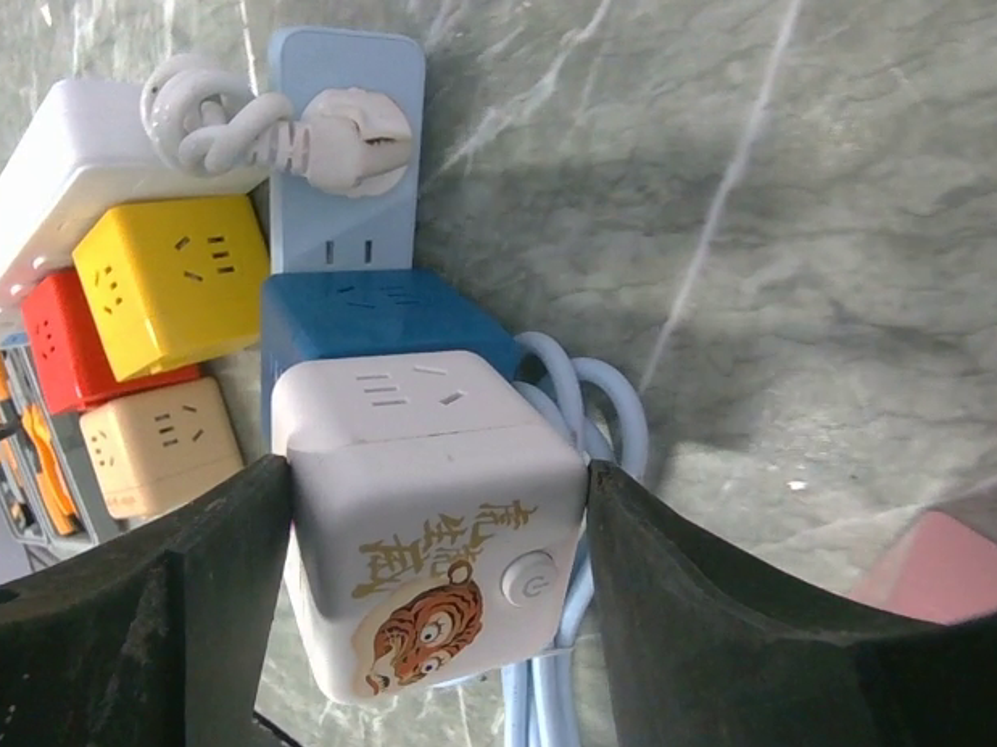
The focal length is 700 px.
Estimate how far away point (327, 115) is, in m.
0.194
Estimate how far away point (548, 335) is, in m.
0.220
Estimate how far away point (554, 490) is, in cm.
13.9
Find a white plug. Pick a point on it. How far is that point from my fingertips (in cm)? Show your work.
Where the fingertips would meet: pixel (438, 471), depth: about 14.9 cm
White plug: pixel (435, 470), depth: about 13.3 cm
Ahead = object depth - fingertip depth = 13.3 - 14.9 = -1.6 cm
Right of the fingertips: about 0.0 cm
Down from the fingertips: about -0.2 cm
Total distance = sqrt(ahead^2 + right^2 + down^2) = sqrt((-1.6)^2 + 0.0^2 + (-0.2)^2) = 1.6 cm
